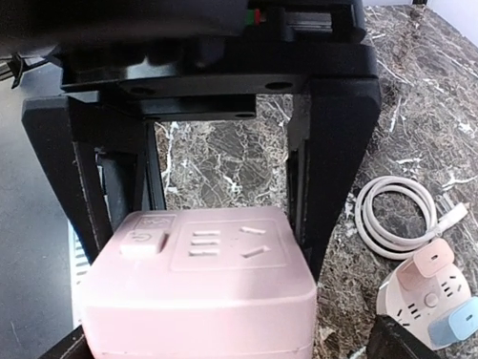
1. How distant is the pink block @ 197,308 from the gripper fingertips?
3.5 cm
